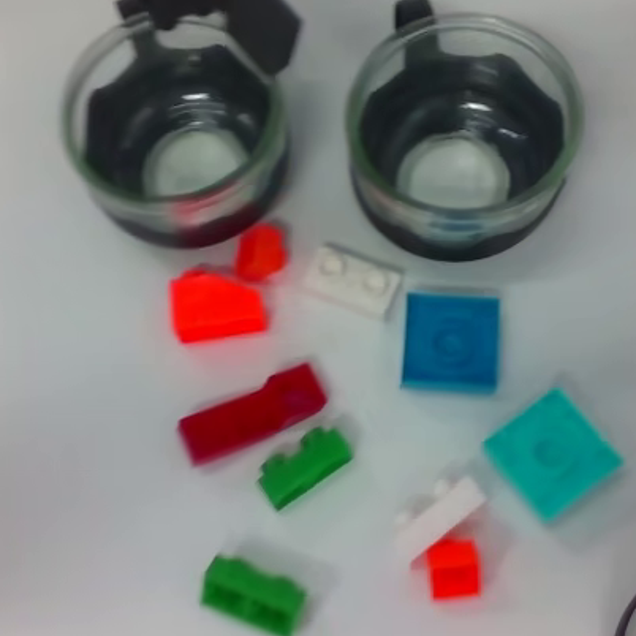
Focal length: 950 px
**Question:** depth of the teal block at (552,453)
No need to be exact.
**Answer:** Approx. 31 cm.

**Question:** How wide should I open the fingers to get around the teal block at (552,453)? No need to be exact.
**Answer:** Approx. 3 cm.

